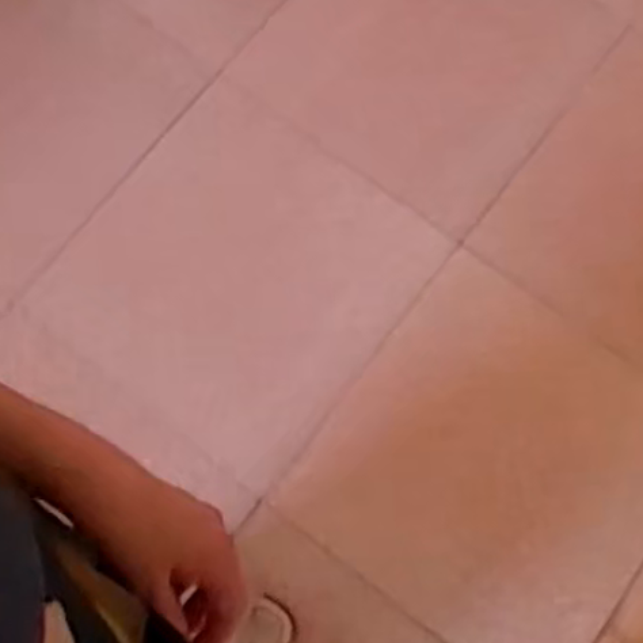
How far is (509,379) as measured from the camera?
4.839ft

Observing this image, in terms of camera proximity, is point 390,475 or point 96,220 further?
point 96,220

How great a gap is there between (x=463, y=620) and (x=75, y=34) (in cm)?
114.7

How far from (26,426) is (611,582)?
3.512 feet

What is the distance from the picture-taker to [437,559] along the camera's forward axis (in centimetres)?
141.0

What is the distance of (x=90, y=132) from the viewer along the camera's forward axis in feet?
5.40

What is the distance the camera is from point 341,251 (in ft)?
5.16

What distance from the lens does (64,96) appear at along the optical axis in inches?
64.97

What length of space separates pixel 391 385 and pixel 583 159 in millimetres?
487

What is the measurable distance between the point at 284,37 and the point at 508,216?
1.674 feet

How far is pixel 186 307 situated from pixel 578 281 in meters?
0.64

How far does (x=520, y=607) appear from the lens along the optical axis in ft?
4.47

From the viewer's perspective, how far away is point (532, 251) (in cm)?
150.1

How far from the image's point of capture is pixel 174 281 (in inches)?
62.96

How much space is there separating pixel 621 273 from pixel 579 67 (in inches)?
14.75

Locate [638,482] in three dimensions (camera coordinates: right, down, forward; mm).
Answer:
(467, 237, 1399)

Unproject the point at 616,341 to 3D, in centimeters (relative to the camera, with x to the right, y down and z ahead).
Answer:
(45.8, 3.0, 146.2)

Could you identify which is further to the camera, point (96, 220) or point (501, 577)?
point (96, 220)

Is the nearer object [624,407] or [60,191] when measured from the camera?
[624,407]

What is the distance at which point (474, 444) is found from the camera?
4.787 ft

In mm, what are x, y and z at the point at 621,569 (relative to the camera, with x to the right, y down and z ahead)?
(427, 351, 1355)
